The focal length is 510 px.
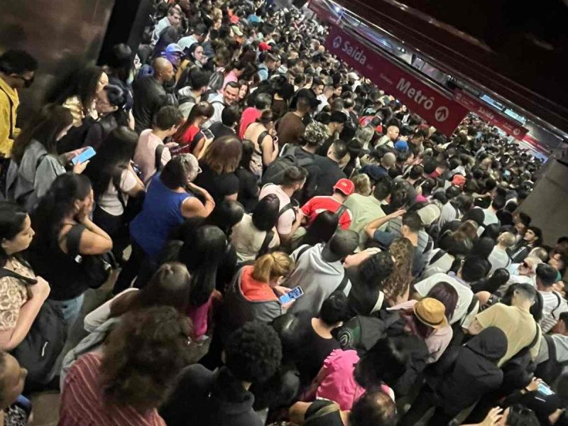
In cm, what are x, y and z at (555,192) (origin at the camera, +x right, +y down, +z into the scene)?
(625, -47, 1149)

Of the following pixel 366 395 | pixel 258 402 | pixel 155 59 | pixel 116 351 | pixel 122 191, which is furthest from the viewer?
pixel 155 59

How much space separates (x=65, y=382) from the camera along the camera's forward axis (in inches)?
85.8

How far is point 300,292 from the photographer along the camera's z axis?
327 centimetres

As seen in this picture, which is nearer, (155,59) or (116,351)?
(116,351)

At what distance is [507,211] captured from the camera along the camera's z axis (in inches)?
342

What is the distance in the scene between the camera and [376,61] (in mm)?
5786

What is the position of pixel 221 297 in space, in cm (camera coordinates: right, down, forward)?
(-44, 59, 356)

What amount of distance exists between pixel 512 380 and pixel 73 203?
3.75 metres

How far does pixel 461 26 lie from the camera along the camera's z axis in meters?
1.40

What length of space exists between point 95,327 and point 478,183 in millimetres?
8351

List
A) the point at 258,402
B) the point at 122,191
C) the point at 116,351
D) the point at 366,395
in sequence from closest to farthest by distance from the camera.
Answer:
the point at 116,351 < the point at 366,395 < the point at 258,402 < the point at 122,191

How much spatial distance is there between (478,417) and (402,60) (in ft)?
13.2

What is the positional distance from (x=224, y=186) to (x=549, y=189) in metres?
10.0

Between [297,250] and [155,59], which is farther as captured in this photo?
[155,59]

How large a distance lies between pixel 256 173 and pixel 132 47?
224 cm

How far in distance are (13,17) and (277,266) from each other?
139 inches

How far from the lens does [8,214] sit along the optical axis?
233 centimetres

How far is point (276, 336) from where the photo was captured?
2455mm

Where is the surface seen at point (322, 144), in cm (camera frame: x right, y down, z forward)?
(50, -88, 650)

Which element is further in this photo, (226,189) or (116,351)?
(226,189)

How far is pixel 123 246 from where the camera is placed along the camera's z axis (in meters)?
4.50

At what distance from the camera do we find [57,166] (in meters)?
3.39
